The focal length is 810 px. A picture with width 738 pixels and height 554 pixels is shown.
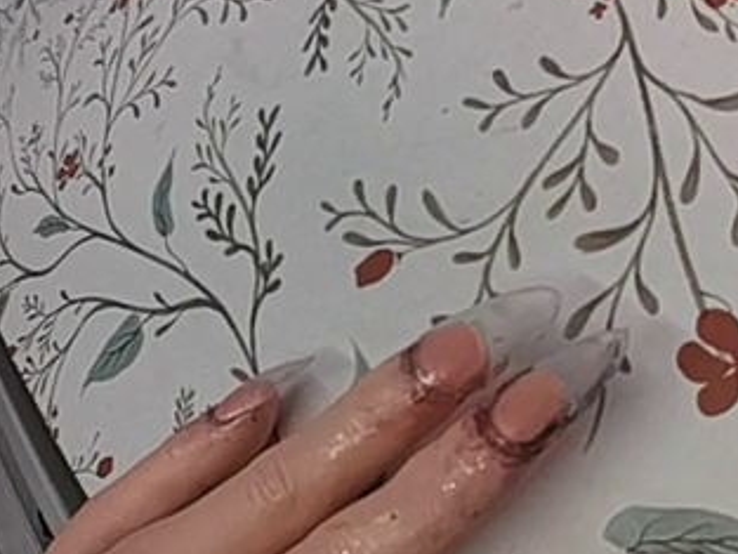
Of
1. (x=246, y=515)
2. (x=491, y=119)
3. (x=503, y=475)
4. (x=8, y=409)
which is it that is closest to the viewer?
(x=503, y=475)

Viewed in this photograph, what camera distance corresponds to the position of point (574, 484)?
0.125m

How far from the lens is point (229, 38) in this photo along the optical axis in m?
0.236

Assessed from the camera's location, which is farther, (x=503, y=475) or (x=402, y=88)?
(x=402, y=88)

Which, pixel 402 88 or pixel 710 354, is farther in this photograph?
pixel 402 88

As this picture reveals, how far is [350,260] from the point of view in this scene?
173 mm

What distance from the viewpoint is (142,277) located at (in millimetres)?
227

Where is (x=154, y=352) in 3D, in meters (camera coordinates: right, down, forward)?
(-0.058, 0.020, 0.212)

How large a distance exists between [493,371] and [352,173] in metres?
0.070

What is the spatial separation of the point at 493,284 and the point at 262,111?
94 mm

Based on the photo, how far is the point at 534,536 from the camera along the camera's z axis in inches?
5.00

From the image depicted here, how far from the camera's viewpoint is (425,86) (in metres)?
0.174

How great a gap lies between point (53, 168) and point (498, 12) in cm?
19.7

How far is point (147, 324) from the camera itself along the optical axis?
21.8 cm

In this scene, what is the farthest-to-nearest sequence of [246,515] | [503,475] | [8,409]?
[8,409] → [246,515] → [503,475]

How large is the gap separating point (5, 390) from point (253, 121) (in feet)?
0.470

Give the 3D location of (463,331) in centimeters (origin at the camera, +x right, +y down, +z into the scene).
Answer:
(1.5, 0.9, 12.7)

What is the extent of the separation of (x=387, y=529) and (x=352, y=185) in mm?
84

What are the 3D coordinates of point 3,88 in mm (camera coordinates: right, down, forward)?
(-186, -93, 372)

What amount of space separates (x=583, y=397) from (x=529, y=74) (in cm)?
6.7

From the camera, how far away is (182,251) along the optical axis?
21.7cm

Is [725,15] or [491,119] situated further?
[491,119]

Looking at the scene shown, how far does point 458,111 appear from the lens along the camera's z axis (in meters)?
0.165
